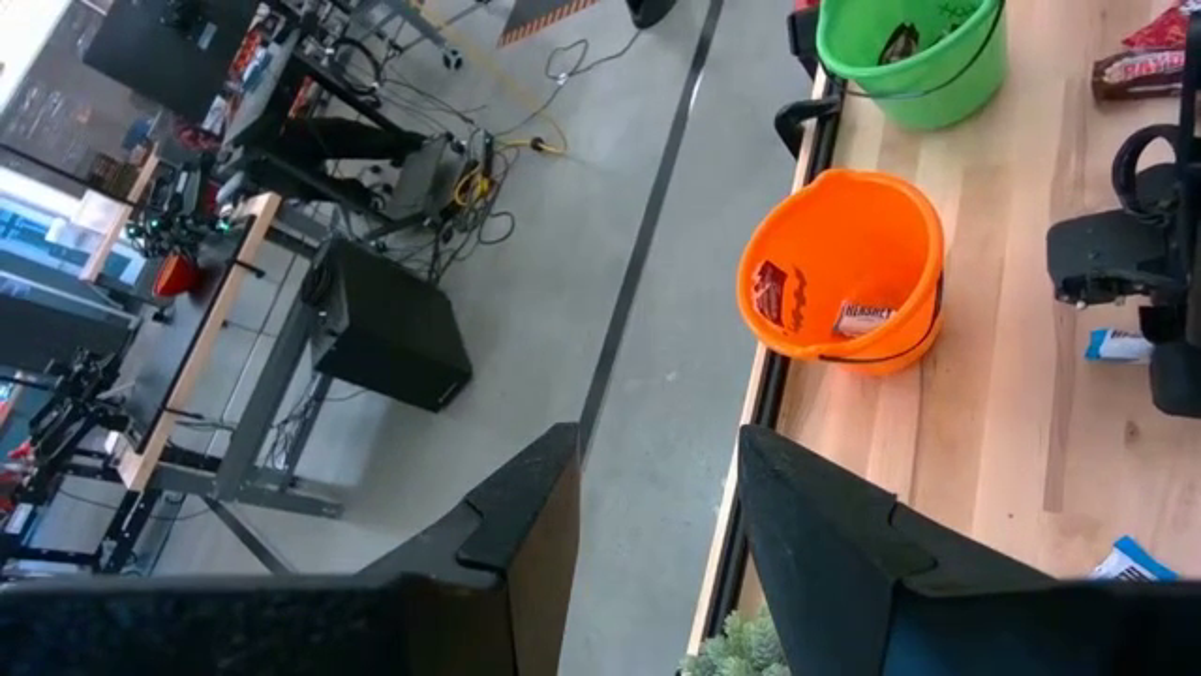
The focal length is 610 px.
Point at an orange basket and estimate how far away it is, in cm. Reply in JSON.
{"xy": [845, 250], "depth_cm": 57.9}
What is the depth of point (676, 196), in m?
2.12
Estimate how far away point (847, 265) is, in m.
0.59
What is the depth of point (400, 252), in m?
3.40
